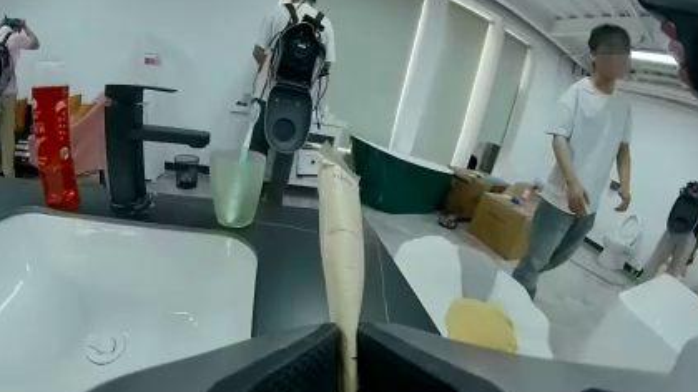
Width across the cup, please.
Options: 0.067 m | 0.035 m
0.067 m
Estimate the camera's range to the cup.
Options: 0.181 m | 0.920 m | 0.535 m | 0.311 m
0.311 m
Check the length of the cup.
Options: 0.156 m | 0.105 m
0.105 m
Looking at this photo, what's the depth of the bare desk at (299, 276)?
Options: 0.183 m | 0.285 m
0.285 m
The cup at (235, 188) and the bare desk: distance?
Options: 0.094 m | 0.141 m | 0.214 m
0.141 m
